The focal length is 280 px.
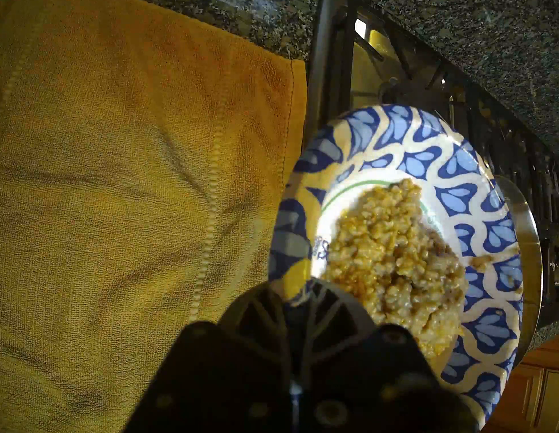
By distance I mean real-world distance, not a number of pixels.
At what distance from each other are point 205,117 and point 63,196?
140 millimetres

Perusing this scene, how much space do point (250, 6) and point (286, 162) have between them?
20.0cm

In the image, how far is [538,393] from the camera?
105.2 centimetres

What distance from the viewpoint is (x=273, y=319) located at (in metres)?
0.092

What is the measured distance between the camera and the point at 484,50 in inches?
17.80

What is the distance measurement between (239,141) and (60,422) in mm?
294

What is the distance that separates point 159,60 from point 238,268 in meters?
0.212

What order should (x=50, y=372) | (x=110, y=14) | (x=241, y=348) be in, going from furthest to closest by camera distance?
(x=110, y=14), (x=50, y=372), (x=241, y=348)

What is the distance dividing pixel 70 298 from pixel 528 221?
46.0 cm

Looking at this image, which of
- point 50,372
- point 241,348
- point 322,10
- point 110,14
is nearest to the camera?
point 241,348

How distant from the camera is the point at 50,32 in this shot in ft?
0.668

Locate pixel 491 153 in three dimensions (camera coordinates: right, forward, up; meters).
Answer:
(0.409, 0.473, 0.120)

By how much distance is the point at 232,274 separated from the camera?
10.09 inches

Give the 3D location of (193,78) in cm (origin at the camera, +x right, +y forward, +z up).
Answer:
(-8.5, 25.9, 13.4)

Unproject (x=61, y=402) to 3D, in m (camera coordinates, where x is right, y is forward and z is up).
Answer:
(-0.175, 0.185, -0.149)

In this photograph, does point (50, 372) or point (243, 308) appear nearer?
point (243, 308)

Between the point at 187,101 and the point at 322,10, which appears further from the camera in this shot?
the point at 322,10

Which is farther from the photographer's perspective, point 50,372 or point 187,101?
point 187,101

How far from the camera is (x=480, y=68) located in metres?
0.503

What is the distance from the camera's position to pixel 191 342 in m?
0.078

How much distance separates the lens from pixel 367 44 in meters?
0.350

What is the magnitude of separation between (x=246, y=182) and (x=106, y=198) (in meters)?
0.122

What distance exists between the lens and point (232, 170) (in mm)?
267
